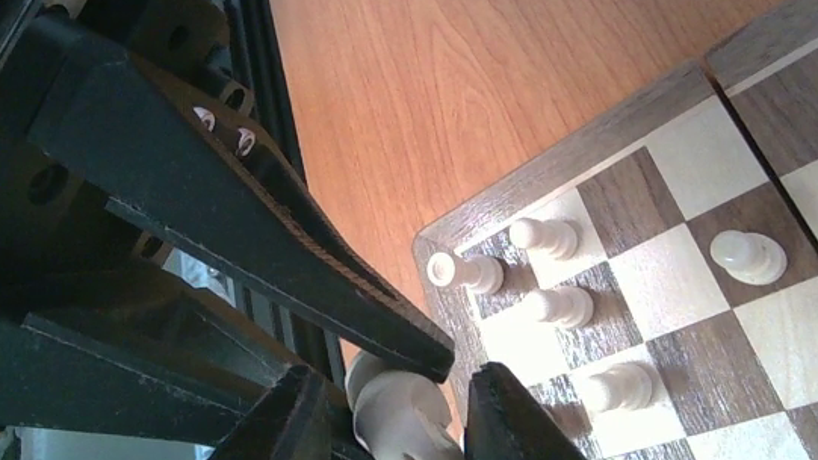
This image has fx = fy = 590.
I'd like to know the distance between the board located at (746, 451) and the pawn located at (753, 257). Give it in cm. 6 centimeters
